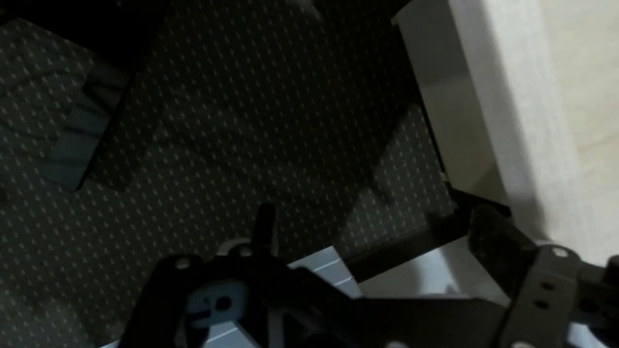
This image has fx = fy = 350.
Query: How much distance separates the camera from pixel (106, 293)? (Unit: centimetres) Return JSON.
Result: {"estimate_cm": 84.2}
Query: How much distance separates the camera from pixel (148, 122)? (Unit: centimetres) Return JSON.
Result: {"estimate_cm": 79.6}
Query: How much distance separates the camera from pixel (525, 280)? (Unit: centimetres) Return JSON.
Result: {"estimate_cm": 9.7}
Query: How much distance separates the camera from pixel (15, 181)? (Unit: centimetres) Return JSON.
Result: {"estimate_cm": 78.1}
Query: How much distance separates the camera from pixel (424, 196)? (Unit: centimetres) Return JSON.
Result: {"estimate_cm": 89.4}
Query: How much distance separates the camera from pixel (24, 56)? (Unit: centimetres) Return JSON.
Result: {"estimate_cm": 75.0}
